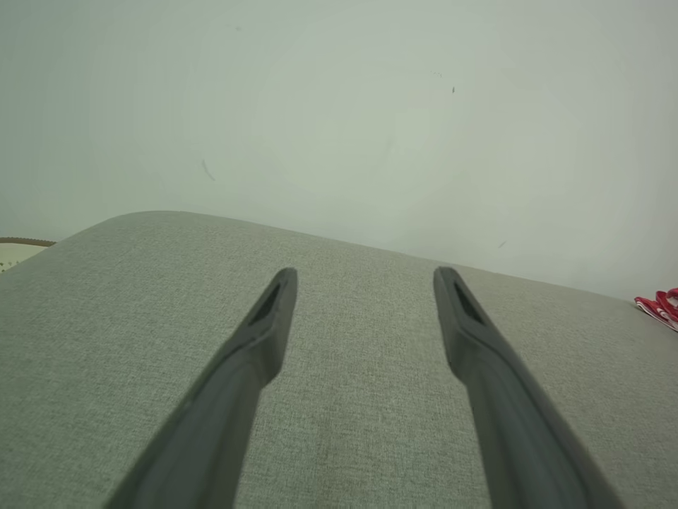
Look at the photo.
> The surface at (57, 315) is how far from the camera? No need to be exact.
About 0.26 m.
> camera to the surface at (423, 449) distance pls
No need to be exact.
About 0.21 m.
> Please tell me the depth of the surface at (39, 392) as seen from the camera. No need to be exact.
About 0.21 m.
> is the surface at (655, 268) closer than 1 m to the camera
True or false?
True.
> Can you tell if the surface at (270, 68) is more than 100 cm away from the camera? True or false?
False.
